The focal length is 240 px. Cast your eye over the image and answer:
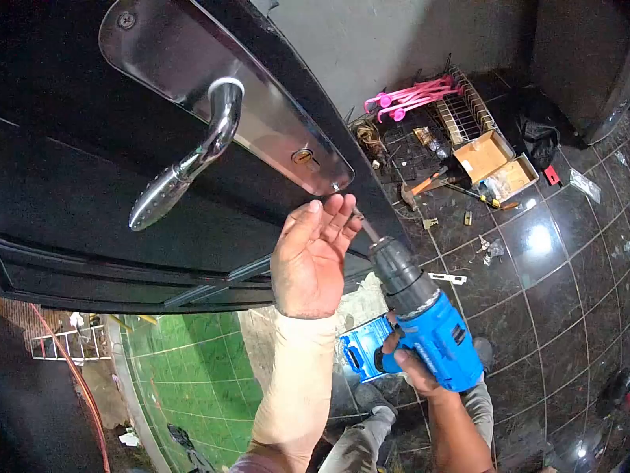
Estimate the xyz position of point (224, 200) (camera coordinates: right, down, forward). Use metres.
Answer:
(-0.128, -0.051, 0.325)

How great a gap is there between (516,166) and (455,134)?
0.337 m

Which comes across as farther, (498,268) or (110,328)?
(110,328)

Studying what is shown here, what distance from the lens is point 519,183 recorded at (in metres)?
0.793

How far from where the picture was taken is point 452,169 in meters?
0.951

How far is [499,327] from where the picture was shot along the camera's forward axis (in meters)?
0.752

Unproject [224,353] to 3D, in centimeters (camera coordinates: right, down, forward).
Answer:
(-59.6, 75.3, 137.2)

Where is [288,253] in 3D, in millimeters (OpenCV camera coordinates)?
(-25, 16, 226)

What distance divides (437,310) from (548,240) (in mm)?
1126

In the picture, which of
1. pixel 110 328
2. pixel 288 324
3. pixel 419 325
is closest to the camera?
pixel 419 325

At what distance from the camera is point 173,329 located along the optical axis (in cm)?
160.4

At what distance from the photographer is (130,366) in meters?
1.914

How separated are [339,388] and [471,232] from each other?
987 mm

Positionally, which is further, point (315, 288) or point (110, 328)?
point (110, 328)

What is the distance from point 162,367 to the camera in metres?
1.666

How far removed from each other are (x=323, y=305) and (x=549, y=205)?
4.025 ft

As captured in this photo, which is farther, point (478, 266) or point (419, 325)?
point (478, 266)

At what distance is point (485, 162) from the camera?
86.2cm

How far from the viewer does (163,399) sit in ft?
5.273

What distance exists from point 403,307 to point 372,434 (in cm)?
69.1

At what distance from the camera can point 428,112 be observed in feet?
3.266

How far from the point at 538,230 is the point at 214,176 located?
4.041ft

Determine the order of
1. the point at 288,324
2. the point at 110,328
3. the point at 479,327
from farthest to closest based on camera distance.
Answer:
the point at 110,328 → the point at 479,327 → the point at 288,324
